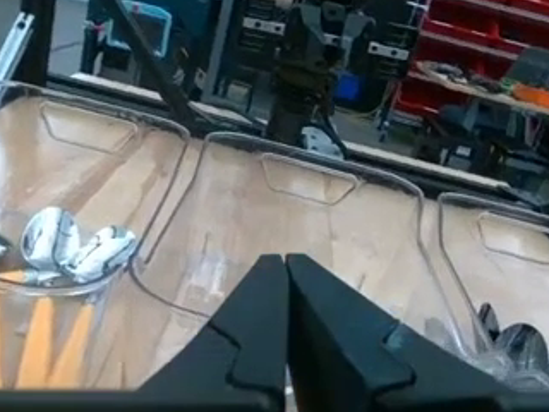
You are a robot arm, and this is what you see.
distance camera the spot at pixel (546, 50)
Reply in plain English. In this image, the depth of the spot at pixel (546, 50) is roughly 3.195 metres.
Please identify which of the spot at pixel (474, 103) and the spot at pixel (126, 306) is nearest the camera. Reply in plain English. In the depth comparison of the spot at pixel (474, 103) and the spot at pixel (126, 306), the closer one is the spot at pixel (126, 306).
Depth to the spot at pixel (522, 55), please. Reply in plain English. The spot at pixel (522, 55) sits 3.159 metres from the camera.
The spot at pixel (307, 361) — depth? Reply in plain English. The z-distance from the camera to the spot at pixel (307, 361) is 0.086 metres.
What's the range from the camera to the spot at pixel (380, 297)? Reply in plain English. Measured from the camera, the spot at pixel (380, 297) is 0.426 metres away.
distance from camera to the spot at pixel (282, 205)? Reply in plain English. The photo places the spot at pixel (282, 205) at a depth of 0.518 metres.
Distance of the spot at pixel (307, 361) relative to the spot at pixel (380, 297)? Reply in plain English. distance from the spot at pixel (380, 297) to the spot at pixel (307, 361) is roughly 0.351 metres
